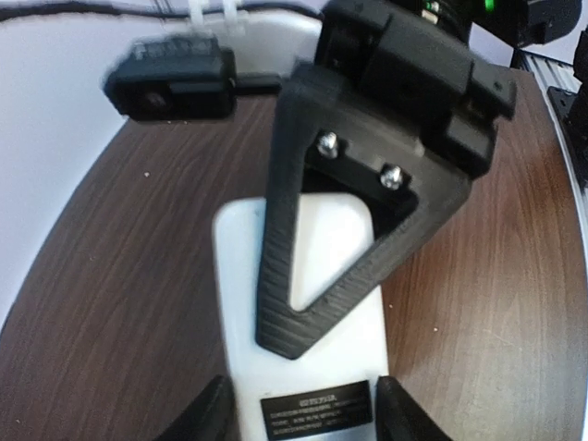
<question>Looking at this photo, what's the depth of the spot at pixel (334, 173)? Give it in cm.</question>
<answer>9.9 centimetres</answer>
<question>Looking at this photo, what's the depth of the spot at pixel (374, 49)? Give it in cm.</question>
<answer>7.3 centimetres</answer>
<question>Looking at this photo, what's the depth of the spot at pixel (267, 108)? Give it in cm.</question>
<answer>42.3 centimetres</answer>
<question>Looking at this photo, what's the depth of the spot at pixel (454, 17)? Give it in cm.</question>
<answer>10.8 centimetres</answer>
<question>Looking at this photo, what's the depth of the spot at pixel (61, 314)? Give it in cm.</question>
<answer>30.6 centimetres</answer>
